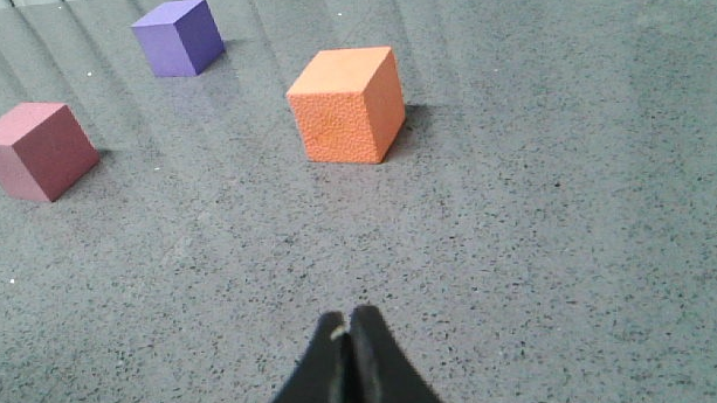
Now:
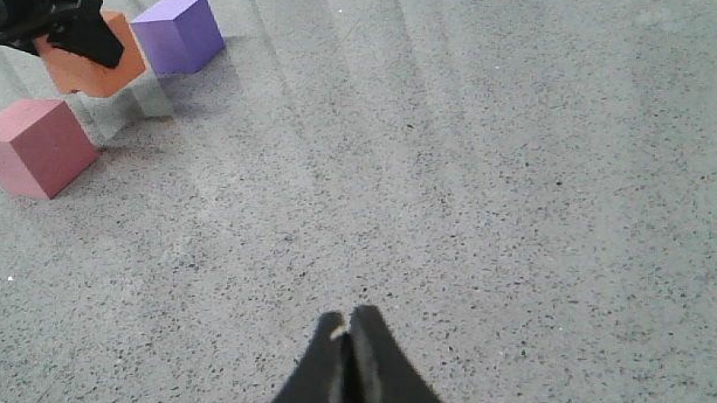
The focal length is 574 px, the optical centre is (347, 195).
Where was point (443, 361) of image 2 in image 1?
[443, 361]
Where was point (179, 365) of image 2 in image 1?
[180, 366]
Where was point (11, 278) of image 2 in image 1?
[13, 281]
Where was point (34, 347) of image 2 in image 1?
[36, 349]
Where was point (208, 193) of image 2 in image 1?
[209, 195]
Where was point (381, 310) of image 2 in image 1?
[381, 310]
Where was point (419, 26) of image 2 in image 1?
[418, 29]
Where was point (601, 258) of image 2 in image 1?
[599, 259]
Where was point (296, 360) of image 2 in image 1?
[297, 361]
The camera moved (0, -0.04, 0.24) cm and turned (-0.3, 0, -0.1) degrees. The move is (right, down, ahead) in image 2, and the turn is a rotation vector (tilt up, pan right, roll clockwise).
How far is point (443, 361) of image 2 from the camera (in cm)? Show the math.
Same point in image 1: (443, 361)
Lens distortion: small
With the camera's turn undone = (443, 361) rotated by (0.3, 0, 0.1) degrees = (443, 358)
Parallax in y = 358 − 361 = -3 px, too small to triangulate
Estimated depth ≈ 27.0 cm
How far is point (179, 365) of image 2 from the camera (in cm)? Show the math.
Same point in image 1: (180, 366)
Lens distortion: small
With the camera's turn undone = (180, 366) rotated by (0.3, 0, 0.1) degrees = (180, 362)
Parallax in y = 362 − 365 = -3 px, too small to triangulate
Estimated depth ≈ 30.5 cm
